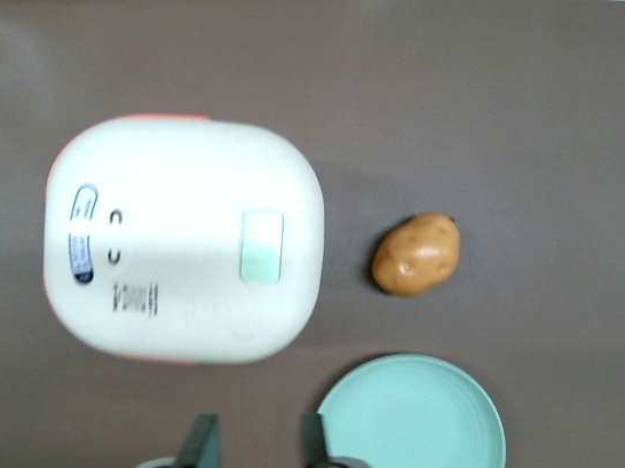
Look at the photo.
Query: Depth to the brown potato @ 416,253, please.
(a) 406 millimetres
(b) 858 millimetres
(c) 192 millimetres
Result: (a)
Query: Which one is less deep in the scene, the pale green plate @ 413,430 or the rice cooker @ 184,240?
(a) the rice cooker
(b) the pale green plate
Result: (a)
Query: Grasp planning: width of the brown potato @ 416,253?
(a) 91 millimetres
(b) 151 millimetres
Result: (a)
